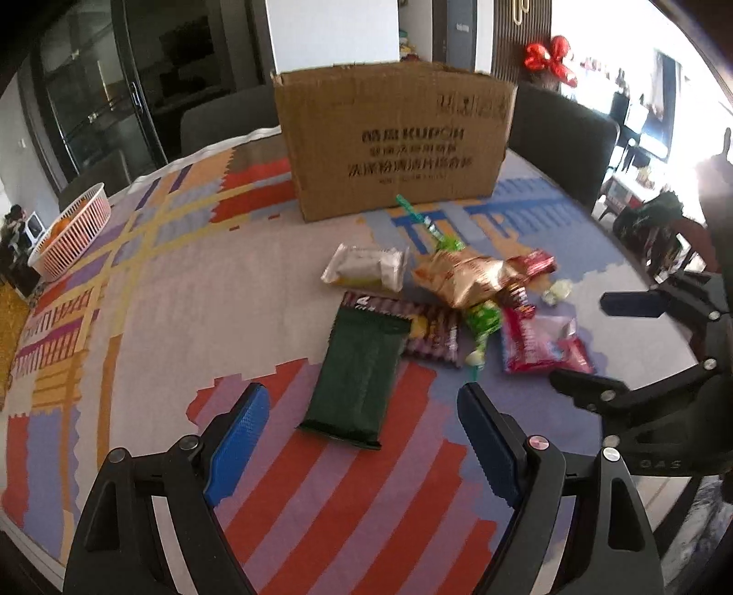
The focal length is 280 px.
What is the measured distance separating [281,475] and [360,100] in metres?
0.281

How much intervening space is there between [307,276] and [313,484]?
165mm

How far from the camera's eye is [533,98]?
52.1 cm

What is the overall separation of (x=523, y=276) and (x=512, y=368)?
2.72 inches

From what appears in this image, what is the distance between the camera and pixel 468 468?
5.59 inches

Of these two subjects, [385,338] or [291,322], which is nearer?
[385,338]

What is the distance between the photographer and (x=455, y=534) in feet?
0.385

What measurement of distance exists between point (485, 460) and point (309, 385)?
0.128 meters

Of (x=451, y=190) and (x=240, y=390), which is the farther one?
(x=451, y=190)

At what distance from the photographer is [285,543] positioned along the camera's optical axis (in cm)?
12.0

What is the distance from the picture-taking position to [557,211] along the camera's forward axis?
29.0cm

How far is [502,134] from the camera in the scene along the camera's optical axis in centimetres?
22.6

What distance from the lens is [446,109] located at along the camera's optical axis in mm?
200

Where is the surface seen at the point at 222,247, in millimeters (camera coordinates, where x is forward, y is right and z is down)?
(274, -152, -69)

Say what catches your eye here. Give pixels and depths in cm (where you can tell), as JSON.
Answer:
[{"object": "dark green packet", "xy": [360, 376], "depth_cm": 16.9}, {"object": "pink basket", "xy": [73, 229]}, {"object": "open cardboard box", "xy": [394, 137], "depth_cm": 21.8}, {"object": "white wrapped cake", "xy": [366, 270], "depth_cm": 20.8}, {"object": "table", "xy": [534, 217], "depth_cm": 27.9}]

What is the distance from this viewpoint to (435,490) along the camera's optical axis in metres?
0.136

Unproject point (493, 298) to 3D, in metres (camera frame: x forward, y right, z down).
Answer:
(0.194, 0.097, -0.009)

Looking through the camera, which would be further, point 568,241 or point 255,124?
point 255,124
